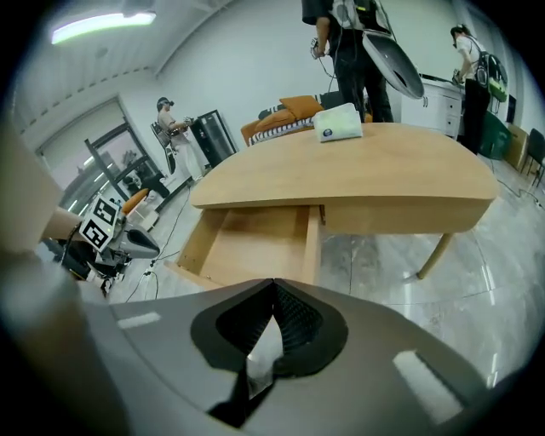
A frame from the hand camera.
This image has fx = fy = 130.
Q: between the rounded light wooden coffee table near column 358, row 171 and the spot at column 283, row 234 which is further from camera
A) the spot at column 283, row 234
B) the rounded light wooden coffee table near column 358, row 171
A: A)
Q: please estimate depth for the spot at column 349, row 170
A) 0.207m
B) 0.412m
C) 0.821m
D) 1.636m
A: A)
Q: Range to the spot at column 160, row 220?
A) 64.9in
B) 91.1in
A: A)
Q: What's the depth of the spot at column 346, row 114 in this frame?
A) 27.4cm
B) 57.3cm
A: A)
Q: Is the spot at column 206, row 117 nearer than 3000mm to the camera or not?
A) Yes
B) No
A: A)
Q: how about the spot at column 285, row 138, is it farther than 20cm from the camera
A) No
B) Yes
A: B)
